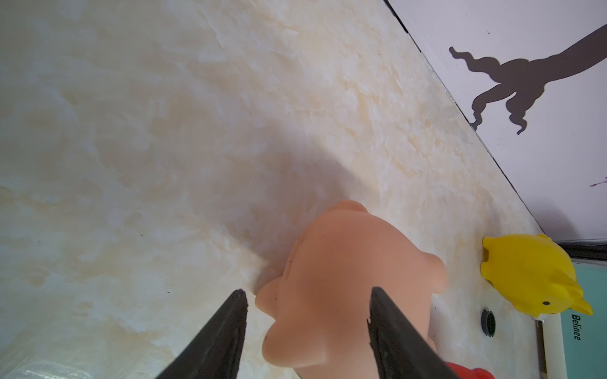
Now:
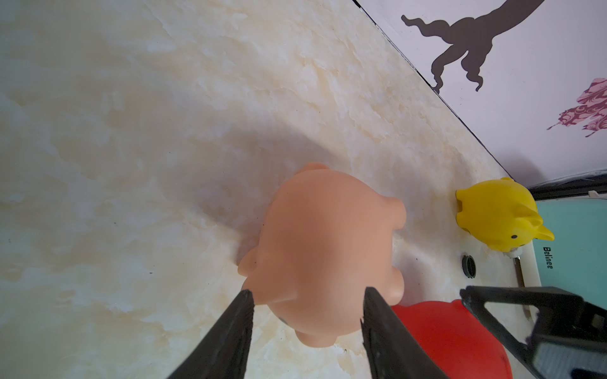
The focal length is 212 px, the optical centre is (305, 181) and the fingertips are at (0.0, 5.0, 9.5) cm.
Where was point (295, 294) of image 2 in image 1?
[324, 359]
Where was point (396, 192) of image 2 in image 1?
[423, 232]
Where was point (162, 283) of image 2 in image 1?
[178, 305]
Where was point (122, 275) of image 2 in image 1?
[140, 292]
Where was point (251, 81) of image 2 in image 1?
[292, 100]
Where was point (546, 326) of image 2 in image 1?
out of view
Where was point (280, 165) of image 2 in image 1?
[310, 192]
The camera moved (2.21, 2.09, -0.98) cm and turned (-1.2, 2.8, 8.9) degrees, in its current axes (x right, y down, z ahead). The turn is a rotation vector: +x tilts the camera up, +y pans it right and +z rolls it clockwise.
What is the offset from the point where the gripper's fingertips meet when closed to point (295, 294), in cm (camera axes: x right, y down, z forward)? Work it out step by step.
In image 1: (324, 359)
Lens distortion: small
Without the rotation = (324, 359) rotated by (1.2, -2.8, -8.9) degrees = (340, 346)
Disparity in y = 346 − 294 = 52 px
Pixels from centre = 346 − 181 = 165 px
Depth = (focal length × move down − pixels from centre × move ahead) / disparity = (212 × 2.09 − 165 × (-0.98)) / 52 = (443.08 − (-161.7)) / 52 = 604.78 / 52 = 11.6 cm
Right of the camera ≈ -0.5 cm
Down from the camera ≈ 5.8 cm
From the fingertips = (right, down, depth) − fingertips = (-0.5, 5.8, 11.6) − (0.0, 5.0, 9.5) = (-0.5, 0.8, 2.1) cm
Between the fingers? no
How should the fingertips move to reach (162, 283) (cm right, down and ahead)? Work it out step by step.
In image 1: (178, 305)
Lens distortion: small
Without the rotation = (178, 305) rotated by (1.2, -2.8, -8.9) degrees = (186, 322)
Disparity in y = 322 − 283 = 39 px
Pixels from centre = 322 − 181 = 141 px
Depth = (focal length × move down − pixels from centre × move ahead) / disparity = (212 × 2.09 − 141 × (-0.98)) / 39 = (443.08 − (-138.18)) / 39 = 581.26 / 39 = 14.9 cm
Right of the camera ≈ -10.1 cm
Down from the camera ≈ 6.7 cm
From the fingertips = (right, down, depth) − fingertips = (-10.1, 6.7, 14.9) − (0.0, 5.0, 9.5) = (-10.1, 1.7, 5.4) cm
Between the fingers? no
